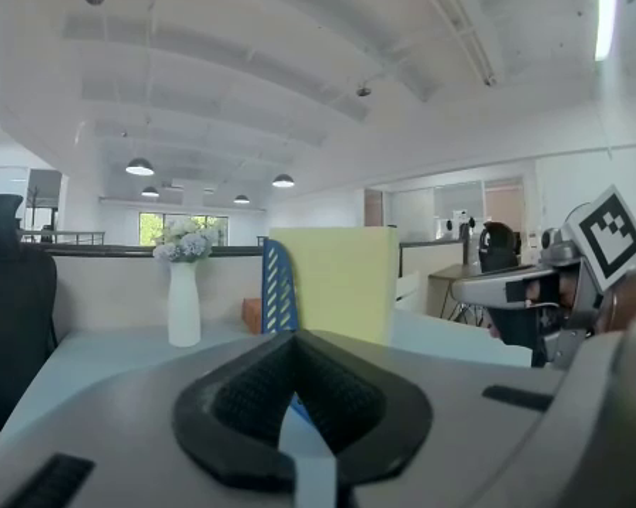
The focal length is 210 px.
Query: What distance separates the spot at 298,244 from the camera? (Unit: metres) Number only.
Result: 0.369
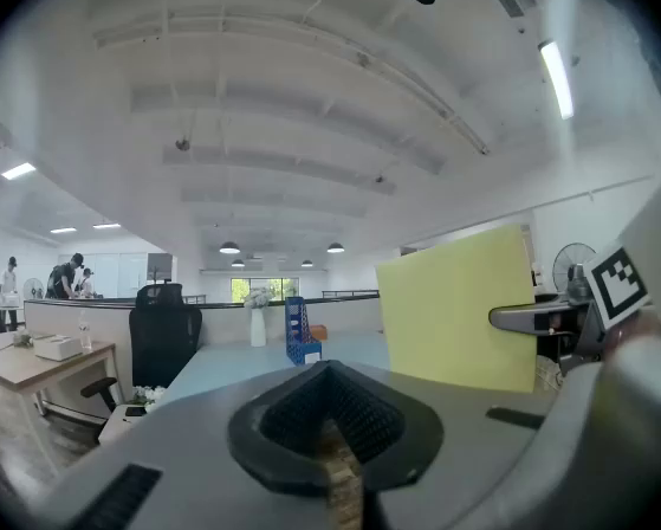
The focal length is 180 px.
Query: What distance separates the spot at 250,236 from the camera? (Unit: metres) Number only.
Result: 5.981
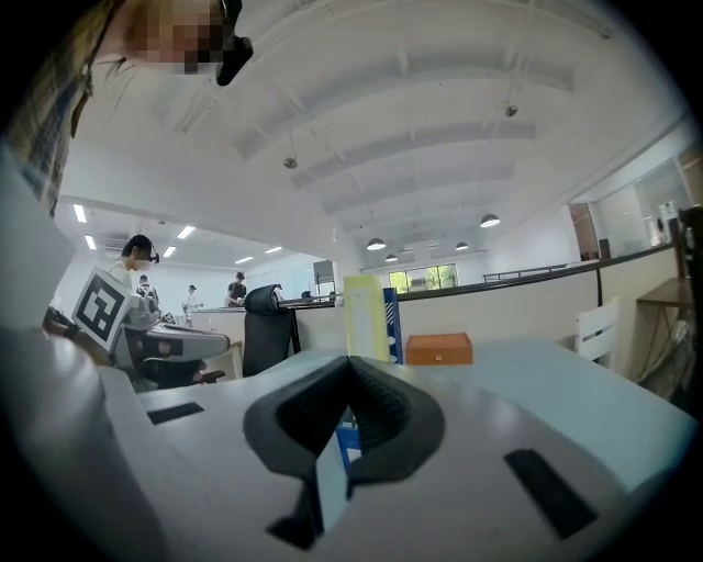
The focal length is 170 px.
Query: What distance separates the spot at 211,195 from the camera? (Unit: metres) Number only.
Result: 1.975
